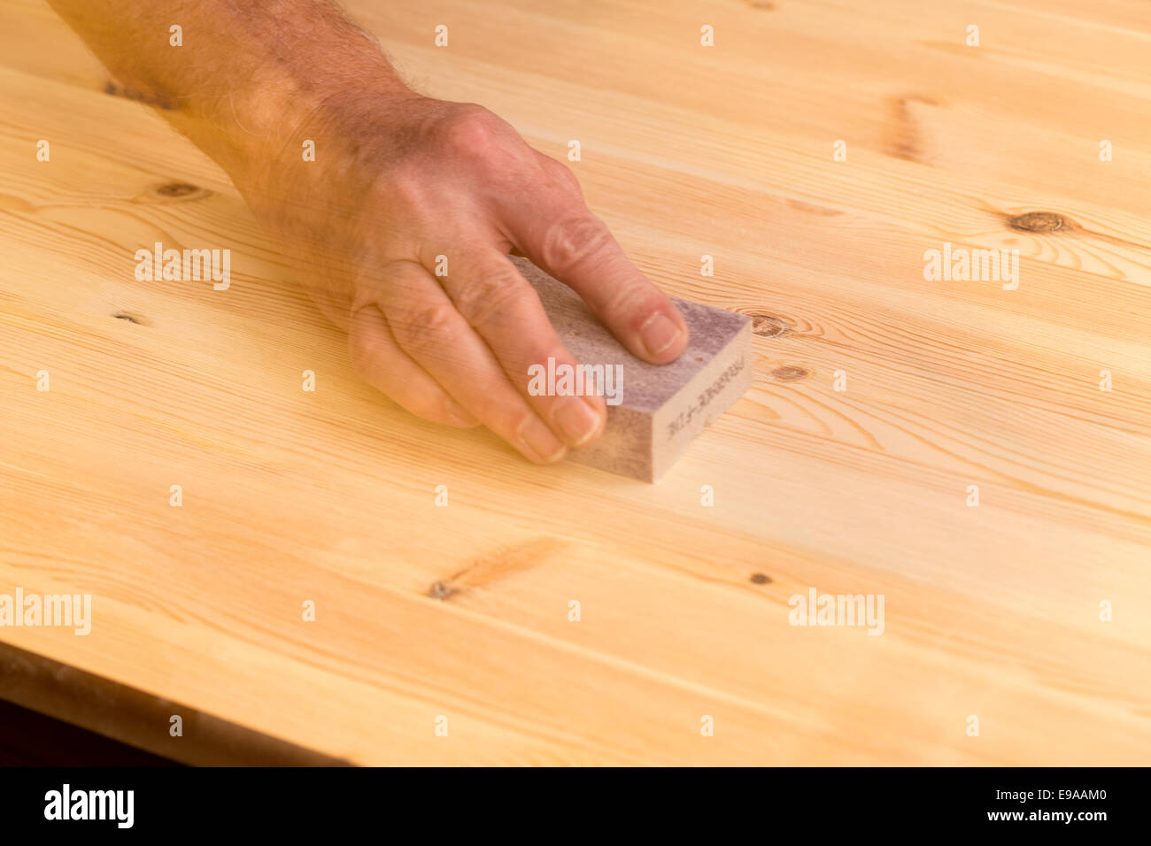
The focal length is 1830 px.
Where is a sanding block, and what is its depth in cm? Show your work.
Location: (652, 386)
Endpoints: (510, 257), (717, 416)
Size in the image = sqrt((717 - 510)^2 + (416 - 257)^2) = 261 px
Real size ≈ 8.3 cm
Distance = focal length * real size / size in the image = 1830 * 8.3 / 261 = 58.2 cm
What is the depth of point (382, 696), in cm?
51.2
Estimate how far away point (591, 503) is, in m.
0.569
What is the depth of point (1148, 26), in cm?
80.7
